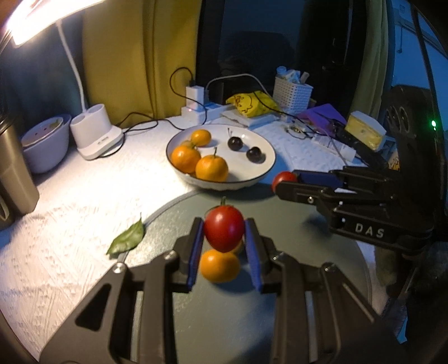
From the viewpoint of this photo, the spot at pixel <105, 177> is 23.6 centimetres away.
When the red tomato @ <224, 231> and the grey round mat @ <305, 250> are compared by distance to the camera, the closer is the red tomato.
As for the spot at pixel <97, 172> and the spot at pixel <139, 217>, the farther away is the spot at pixel <97, 172>.
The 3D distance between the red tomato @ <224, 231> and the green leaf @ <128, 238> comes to 12.8 centimetres.
